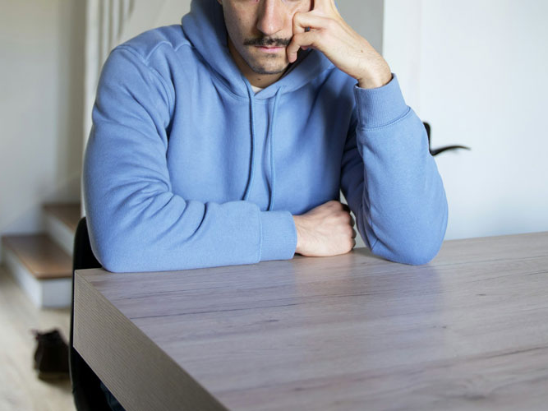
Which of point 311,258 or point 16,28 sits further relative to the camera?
point 16,28

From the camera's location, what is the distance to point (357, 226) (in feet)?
4.18

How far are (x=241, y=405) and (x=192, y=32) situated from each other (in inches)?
36.6

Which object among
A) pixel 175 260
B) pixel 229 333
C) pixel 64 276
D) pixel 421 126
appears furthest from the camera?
pixel 64 276

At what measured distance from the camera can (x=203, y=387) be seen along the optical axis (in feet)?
1.80

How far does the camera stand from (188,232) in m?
1.04

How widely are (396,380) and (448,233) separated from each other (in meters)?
1.53

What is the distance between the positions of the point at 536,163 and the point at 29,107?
10.0 ft

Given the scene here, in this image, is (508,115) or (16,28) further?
(16,28)

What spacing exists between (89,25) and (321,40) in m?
2.14

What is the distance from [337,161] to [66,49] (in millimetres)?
3210

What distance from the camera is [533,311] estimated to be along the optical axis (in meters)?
0.83

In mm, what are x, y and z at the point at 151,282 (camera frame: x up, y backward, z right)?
(-109, -925, -174)

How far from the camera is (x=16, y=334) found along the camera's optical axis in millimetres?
2810

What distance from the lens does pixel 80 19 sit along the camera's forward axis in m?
4.12

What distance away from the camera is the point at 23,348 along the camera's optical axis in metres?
2.66

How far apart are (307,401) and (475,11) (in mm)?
1673

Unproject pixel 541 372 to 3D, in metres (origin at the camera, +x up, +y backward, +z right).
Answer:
(-0.16, -0.61, 0.25)

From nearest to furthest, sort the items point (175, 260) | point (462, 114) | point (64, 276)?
point (175, 260), point (462, 114), point (64, 276)

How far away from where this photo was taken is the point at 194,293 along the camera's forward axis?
86 cm

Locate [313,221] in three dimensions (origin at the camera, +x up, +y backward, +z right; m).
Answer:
(-0.03, -1.18, 0.07)

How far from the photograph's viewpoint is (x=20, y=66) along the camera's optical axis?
13.0 ft

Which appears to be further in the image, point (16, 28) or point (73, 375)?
point (16, 28)
